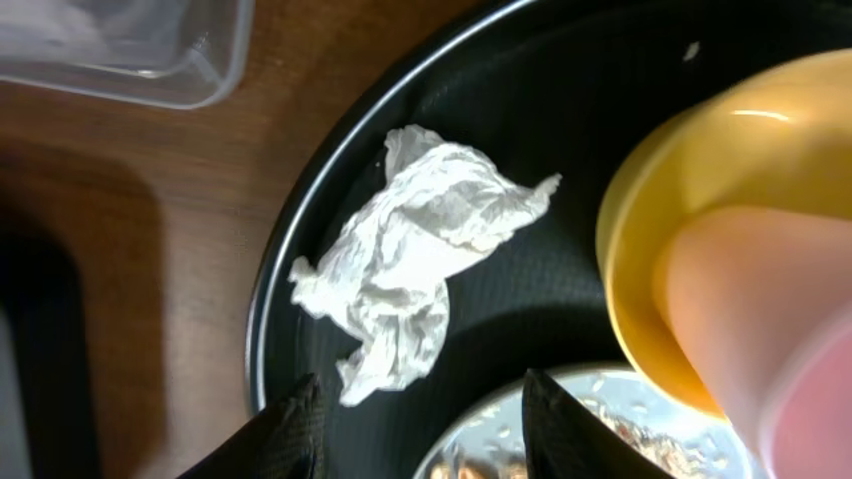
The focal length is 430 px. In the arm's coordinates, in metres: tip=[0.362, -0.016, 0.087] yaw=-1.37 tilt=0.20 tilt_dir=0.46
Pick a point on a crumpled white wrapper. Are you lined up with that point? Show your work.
Crumpled white wrapper: pixel (420, 260)
Spot straight below the gripper: (434, 282)
Offset right in the picture ≈ -0.005 m
Offset up in the picture ≈ 0.009 m
Picture right, in the arm's axes = (cos(yaw), sin(yaw)) = (cos(-1.37), sin(-1.37)) = (0.199, -0.980)
Picture up, in the arm's axes = (-sin(yaw), cos(yaw)) = (0.980, 0.199)
Move = offset right * picture right + offset up * picture up = -0.005 * (0.199, -0.980) + 0.009 * (0.980, 0.199) = (0.008, 0.007) m
Goal = tip + move = (0.362, -0.016) + (0.008, 0.007) = (0.370, -0.009) m
Length of the move = sqrt(0.008^2 + 0.007^2) = 0.011 m
Lined up (within 0.02 m)? 0.011 < 0.02, so yes
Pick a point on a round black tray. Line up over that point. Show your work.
Round black tray: pixel (559, 92)
Spot straight below the gripper: (434, 282)
Offset right in the picture ≈ 0.046 m
Offset up in the picture ≈ 0.069 m
Picture right, in the arm's axes = (cos(yaw), sin(yaw)) = (cos(-1.37), sin(-1.37)) = (0.199, -0.980)
Picture up, in the arm's axes = (-sin(yaw), cos(yaw)) = (0.980, 0.199)
Move = offset right * picture right + offset up * picture up = 0.046 * (0.199, -0.980) + 0.069 * (0.980, 0.199) = (0.077, -0.031) m
Goal = tip + move = (0.362, -0.016) + (0.077, -0.031) = (0.439, -0.047) m
Length of the move = sqrt(0.077^2 + (-0.031)^2) = 0.083 m
Lined up already (within 0.02 m)? 0.083 >= 0.02, so no
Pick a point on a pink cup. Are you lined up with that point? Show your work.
Pink cup: pixel (759, 306)
Spot straight below the gripper: (434, 282)
Offset right in the picture ≈ 0.084 m
Offset up in the picture ≈ 0.013 m (as if seen from straight overhead; perspective puts the point's pixel below the landing spot)
Picture right, in the arm's axes = (cos(yaw), sin(yaw)) = (cos(-1.37), sin(-1.37)) = (0.199, -0.980)
Picture up, in the arm's axes = (-sin(yaw), cos(yaw)) = (0.980, 0.199)
Move = offset right * picture right + offset up * picture up = 0.084 * (0.199, -0.980) + 0.013 * (0.980, 0.199) = (0.029, -0.080) m
Goal = tip + move = (0.362, -0.016) + (0.029, -0.080) = (0.391, -0.096) m
Length of the move = sqrt(0.029^2 + (-0.080)^2) = 0.085 m
Lined up (within 0.02 m)? 0.085 >= 0.02, so no
